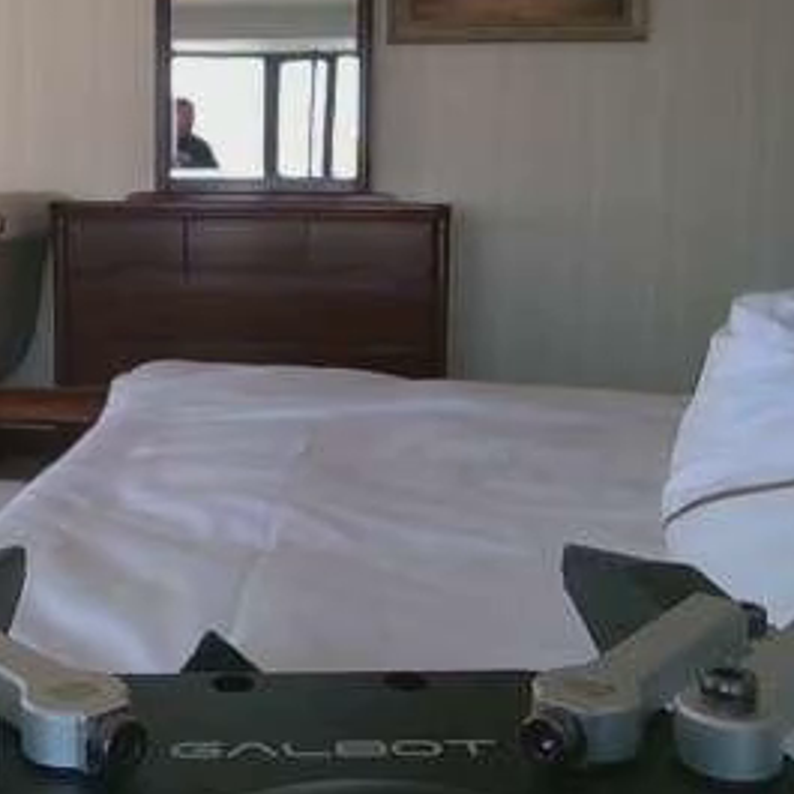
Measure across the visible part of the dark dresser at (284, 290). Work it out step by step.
Physical span ≈ 113.3 cm
Opposite edges: (55, 290), (447, 290)
Span in the image = 447 - 55 = 392 px
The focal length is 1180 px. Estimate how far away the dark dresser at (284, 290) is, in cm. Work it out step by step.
Distance = focal length × physical span / span in the image = 1180 × 113.3 / 392 = 341.1 cm
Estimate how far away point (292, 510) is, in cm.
111.2
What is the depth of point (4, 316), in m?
3.516
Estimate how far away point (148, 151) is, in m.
3.867
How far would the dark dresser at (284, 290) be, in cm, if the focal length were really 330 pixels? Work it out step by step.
Distance = focal length × physical span / span in the image = 330 × 113.3 / 392 = 95.4 cm
